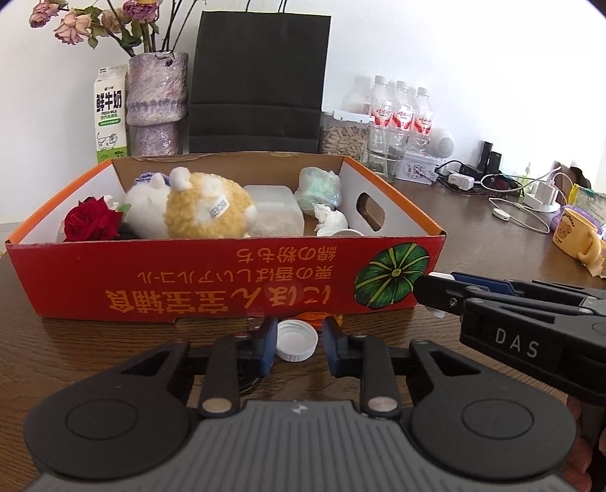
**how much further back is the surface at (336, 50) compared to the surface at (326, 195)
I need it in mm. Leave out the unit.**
208

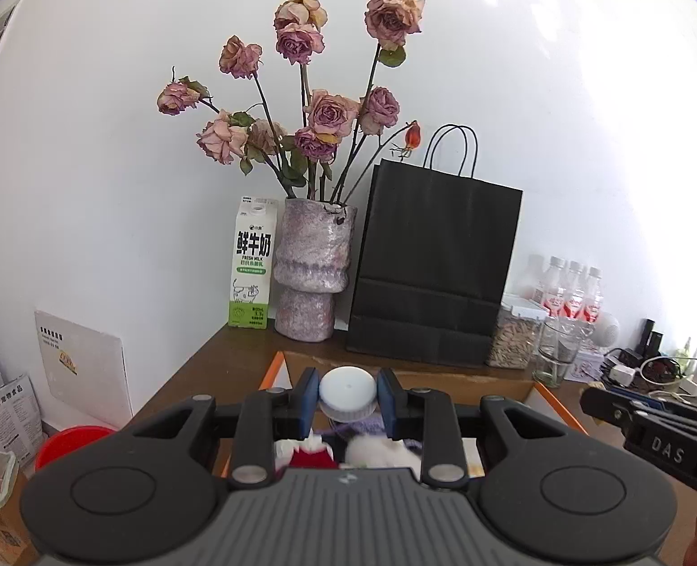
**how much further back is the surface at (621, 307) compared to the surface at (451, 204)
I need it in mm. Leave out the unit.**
118

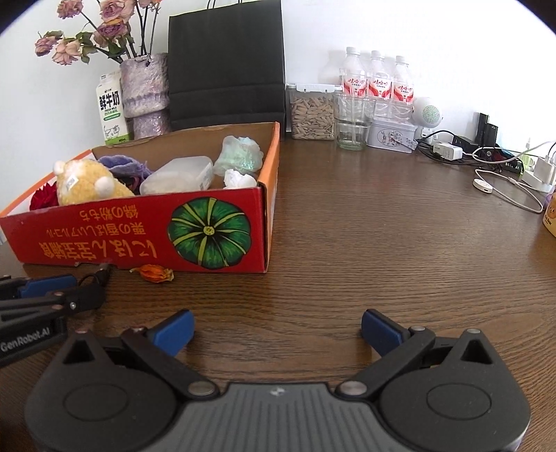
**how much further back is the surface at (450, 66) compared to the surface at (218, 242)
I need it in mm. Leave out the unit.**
262

